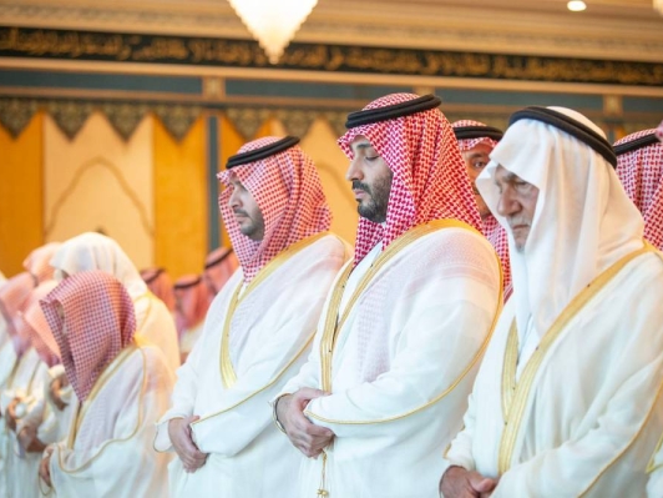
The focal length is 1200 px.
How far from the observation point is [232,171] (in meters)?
4.27

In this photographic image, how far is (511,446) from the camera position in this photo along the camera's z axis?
257 cm

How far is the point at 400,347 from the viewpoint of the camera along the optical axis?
313cm

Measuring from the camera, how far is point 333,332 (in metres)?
3.39

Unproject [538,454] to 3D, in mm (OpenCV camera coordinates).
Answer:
(427, 423, 2473)

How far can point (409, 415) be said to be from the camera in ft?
9.93

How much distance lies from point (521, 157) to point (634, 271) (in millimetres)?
351

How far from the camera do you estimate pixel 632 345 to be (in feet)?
7.99

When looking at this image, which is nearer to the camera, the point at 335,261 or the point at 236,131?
the point at 335,261

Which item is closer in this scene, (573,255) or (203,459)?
(573,255)

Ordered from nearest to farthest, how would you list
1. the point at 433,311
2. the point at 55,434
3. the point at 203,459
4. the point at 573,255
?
the point at 573,255 < the point at 433,311 < the point at 203,459 < the point at 55,434

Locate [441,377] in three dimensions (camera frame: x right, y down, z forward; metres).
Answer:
(0.28, 0.32, 3.02)

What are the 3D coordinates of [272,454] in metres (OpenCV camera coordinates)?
(-0.19, 0.66, 3.83)

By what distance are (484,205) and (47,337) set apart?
268 centimetres

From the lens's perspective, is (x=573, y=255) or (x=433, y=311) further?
(x=433, y=311)

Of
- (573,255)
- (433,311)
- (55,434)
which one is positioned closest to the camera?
(573,255)

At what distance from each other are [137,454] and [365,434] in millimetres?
1596

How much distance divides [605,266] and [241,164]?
1.91m

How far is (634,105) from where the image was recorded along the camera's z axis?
37.1ft

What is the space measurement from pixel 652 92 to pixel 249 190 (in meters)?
8.05

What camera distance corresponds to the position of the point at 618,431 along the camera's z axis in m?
2.38

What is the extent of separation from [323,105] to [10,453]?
16.9 ft

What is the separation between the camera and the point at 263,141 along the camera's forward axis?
14.1 ft
